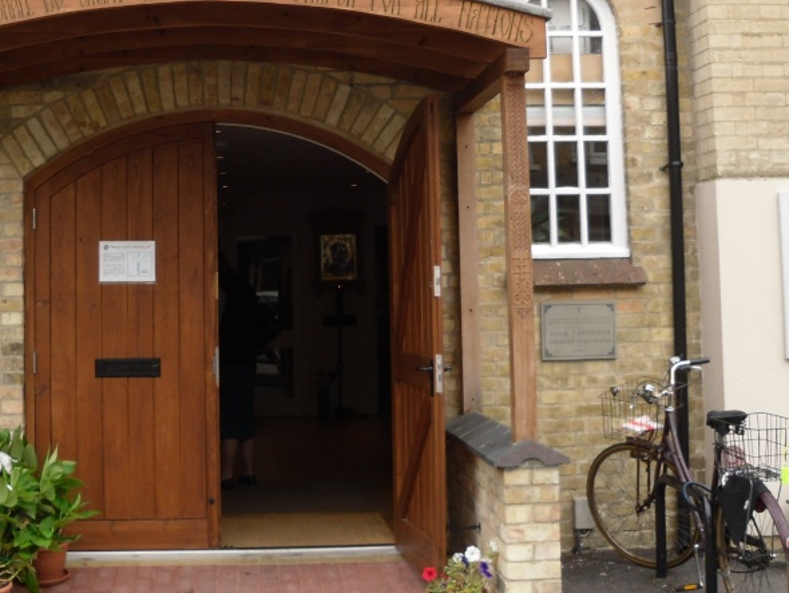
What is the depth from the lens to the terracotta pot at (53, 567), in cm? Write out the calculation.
Edges: (68, 543), (41, 586)
Real span across the view ~ 29.9 cm
Span in the image = sqrt((68 - 41)**2 + (586 - 543)**2) = 51 px
Focal length ~ 1230 px
Distance = focal length * real span / span in the image = 1230 * 29.9 / 51 = 721.1 cm
